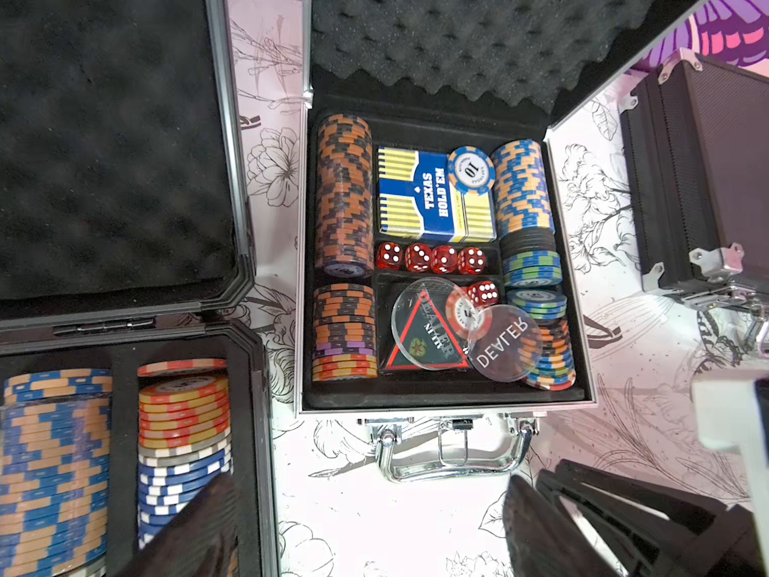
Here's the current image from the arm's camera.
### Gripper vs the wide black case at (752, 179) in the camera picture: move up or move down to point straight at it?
For pointing at the wide black case at (752, 179), the required shift in the wrist image is up.

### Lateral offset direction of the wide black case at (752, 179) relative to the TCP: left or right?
With respect to the fingers, the wide black case at (752, 179) is located on the right.

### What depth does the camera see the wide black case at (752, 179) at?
The distance between the camera and the wide black case at (752, 179) comes out to 0.283 metres.

